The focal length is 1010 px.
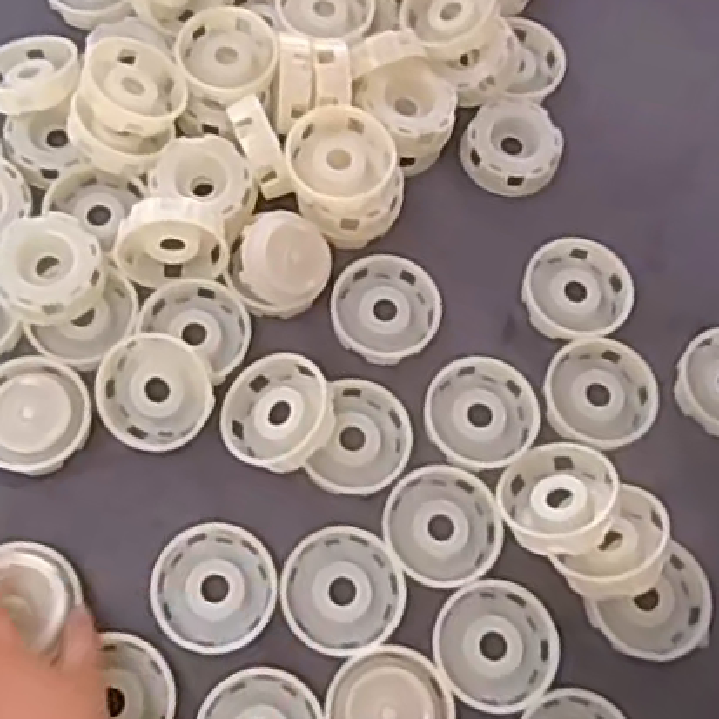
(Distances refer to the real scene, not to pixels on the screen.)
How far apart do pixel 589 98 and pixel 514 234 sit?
0.12 metres

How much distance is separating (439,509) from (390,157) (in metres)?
0.21

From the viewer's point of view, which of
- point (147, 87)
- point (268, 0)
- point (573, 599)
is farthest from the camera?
point (268, 0)

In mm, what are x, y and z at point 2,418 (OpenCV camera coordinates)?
(-202, 33, 571)

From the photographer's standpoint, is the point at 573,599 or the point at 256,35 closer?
the point at 573,599

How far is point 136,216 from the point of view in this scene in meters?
0.58

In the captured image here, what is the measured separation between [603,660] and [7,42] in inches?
21.29

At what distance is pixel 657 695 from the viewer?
22.05 inches

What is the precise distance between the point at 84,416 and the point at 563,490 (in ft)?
0.91

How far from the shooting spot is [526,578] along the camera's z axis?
569mm

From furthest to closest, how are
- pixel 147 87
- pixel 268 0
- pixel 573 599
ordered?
pixel 268 0, pixel 147 87, pixel 573 599

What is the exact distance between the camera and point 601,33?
70.5cm

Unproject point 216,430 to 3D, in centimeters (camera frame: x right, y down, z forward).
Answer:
(-8.3, 4.1, 58.7)

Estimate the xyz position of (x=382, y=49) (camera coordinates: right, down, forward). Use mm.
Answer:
(14, -195, 626)

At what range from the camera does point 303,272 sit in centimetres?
59.8

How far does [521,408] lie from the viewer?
61.4 cm

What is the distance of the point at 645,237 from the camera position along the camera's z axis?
0.66 meters

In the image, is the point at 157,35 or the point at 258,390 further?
the point at 157,35

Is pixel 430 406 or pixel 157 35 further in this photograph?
pixel 157 35

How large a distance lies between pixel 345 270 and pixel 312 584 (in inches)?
7.49

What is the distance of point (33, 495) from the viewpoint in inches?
22.72

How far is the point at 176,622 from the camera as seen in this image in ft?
1.83

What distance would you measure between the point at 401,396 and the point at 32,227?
0.24 m
